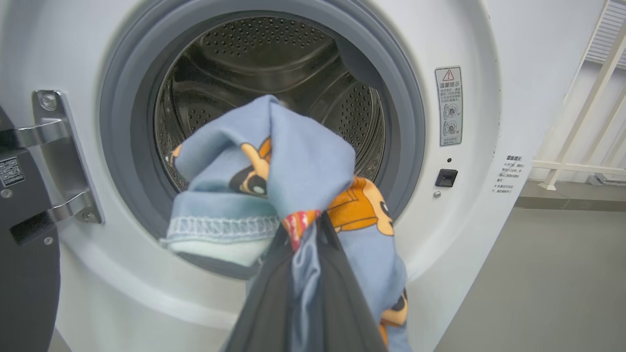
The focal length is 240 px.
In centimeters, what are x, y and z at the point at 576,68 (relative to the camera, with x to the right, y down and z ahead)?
(25.6, -10.2, 21.7)

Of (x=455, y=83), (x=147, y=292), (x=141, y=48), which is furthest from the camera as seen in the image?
(x=147, y=292)

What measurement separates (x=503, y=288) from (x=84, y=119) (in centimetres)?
101.4

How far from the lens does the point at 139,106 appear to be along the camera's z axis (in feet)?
0.693

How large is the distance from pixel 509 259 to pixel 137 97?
1.128 meters

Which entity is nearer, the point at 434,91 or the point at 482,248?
the point at 434,91

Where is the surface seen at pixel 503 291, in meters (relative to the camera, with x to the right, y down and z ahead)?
(0.575, 0.354, 0.703)

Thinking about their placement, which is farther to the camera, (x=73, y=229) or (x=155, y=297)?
(x=155, y=297)

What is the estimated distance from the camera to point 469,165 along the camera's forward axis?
26.7cm

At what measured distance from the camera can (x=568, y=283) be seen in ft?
2.439

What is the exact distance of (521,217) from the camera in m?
1.107

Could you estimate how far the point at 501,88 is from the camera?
0.720ft

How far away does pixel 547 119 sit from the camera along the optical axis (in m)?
0.238

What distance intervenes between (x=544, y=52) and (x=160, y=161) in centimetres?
39.5

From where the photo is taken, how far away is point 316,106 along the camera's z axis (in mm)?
509

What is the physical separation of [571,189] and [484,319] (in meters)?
1.201

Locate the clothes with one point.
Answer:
[273, 166]

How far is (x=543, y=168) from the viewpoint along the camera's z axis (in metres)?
1.251
